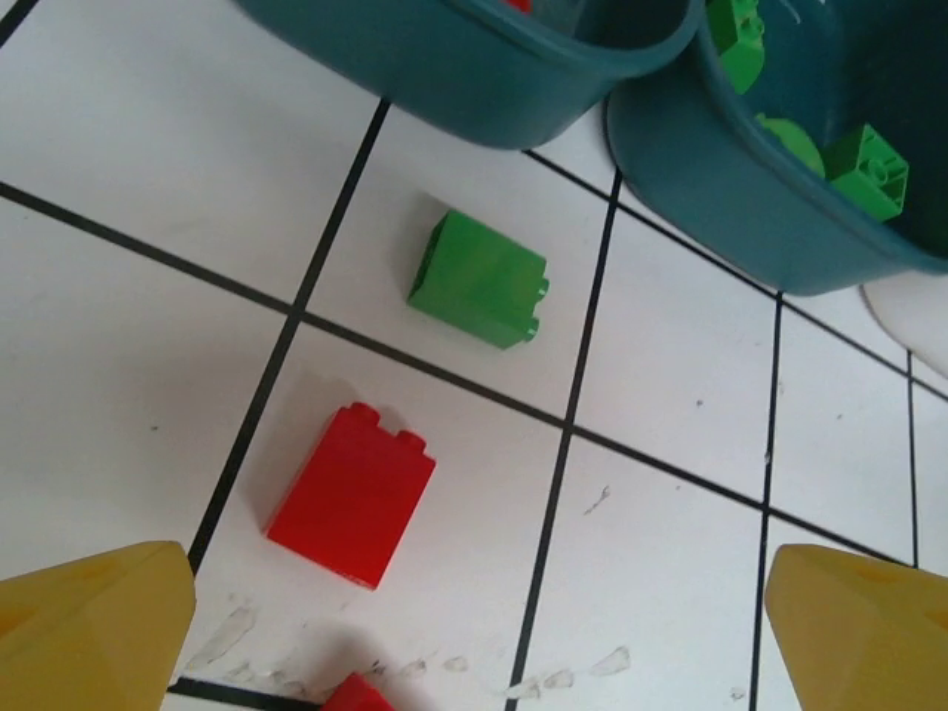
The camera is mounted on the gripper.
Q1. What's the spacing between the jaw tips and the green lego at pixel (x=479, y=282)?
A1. About 11.1 cm.

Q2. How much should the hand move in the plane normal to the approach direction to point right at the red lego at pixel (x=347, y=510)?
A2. Left 3.4 cm, then down 3.1 cm.

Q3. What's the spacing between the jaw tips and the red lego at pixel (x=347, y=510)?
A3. About 6.8 cm.

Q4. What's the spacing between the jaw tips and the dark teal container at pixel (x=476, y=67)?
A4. About 14.1 cm.

